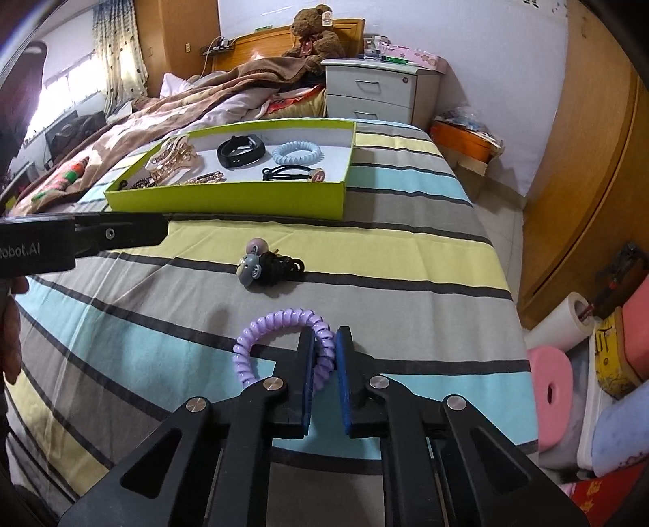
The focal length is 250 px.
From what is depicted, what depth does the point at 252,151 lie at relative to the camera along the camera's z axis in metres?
0.239

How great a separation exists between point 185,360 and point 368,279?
0.118 meters

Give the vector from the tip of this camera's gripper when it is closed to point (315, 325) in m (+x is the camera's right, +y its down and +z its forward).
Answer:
(-0.005, -0.009, -0.002)

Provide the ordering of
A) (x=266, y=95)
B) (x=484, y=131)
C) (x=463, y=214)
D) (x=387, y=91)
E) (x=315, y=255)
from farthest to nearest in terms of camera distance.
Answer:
1. (x=484, y=131)
2. (x=266, y=95)
3. (x=387, y=91)
4. (x=463, y=214)
5. (x=315, y=255)

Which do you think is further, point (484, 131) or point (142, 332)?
point (484, 131)

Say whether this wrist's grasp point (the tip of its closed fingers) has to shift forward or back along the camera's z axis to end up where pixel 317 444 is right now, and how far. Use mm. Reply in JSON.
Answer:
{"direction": "back", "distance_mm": 35}

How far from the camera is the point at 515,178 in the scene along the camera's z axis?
96.9 centimetres

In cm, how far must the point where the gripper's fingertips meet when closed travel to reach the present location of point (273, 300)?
3.9

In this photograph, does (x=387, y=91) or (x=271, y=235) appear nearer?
(x=271, y=235)

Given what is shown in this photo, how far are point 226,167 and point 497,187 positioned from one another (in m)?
1.378

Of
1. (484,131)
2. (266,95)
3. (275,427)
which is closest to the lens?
(275,427)

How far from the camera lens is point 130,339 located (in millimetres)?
125

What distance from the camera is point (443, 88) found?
2.904 feet

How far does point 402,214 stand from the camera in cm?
18.8

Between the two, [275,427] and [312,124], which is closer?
[275,427]

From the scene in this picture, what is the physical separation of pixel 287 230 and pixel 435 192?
0.466 ft

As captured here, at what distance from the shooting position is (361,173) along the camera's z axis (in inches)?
9.10

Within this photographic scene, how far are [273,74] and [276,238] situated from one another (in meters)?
1.066

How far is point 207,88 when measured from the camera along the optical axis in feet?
3.127

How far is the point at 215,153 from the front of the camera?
0.918 ft

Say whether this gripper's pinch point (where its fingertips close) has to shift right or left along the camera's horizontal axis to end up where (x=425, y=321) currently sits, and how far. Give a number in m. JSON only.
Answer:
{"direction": "right", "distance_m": 0.057}

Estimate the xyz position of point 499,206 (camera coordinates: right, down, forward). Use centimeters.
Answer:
(91.1, -33.9, 102.2)

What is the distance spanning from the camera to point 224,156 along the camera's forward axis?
23.7 cm

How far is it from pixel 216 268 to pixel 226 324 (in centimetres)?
4.6

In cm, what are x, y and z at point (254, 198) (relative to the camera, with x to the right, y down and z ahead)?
(-5.2, -5.6, 17.9)

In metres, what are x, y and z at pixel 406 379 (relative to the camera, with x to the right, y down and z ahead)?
(0.041, 0.053, 0.111)

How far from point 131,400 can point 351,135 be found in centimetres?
32.1
